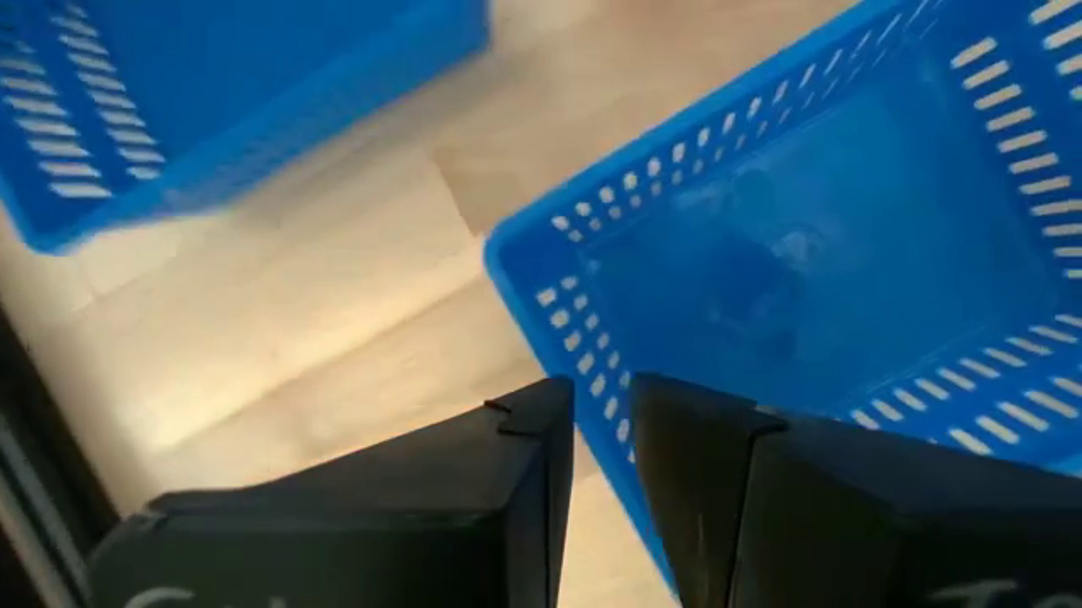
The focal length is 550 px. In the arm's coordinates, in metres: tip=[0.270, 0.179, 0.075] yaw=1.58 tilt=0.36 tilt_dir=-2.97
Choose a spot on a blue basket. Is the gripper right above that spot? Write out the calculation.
Blue basket: at (171, 93)
Where the gripper would land: (592, 374)
Error right in the picture ≈ -0.153 m
Error up in the picture ≈ 0.098 m
Picture right, in the arm's axes = (cos(yaw), sin(yaw)) = (cos(1.58), sin(1.58)) = (-0.009, 1.000)
Picture up, in the arm's axes = (-sin(yaw), cos(yaw)) = (-1.000, -0.009)
Move = error right · picture right + error up · picture up = -0.153 · (-0.009, 1.000) + 0.098 · (-1.000, -0.009) = (-0.097, -0.154) m
New position = tip + move = (0.270, 0.179) + (-0.097, -0.154) = (0.173, 0.025) m
Length of the move = √((-0.097)² + (-0.154)²) = 0.182 m
Lined up (within 0.02 m)? 0.182 ≥ 0.02, so no
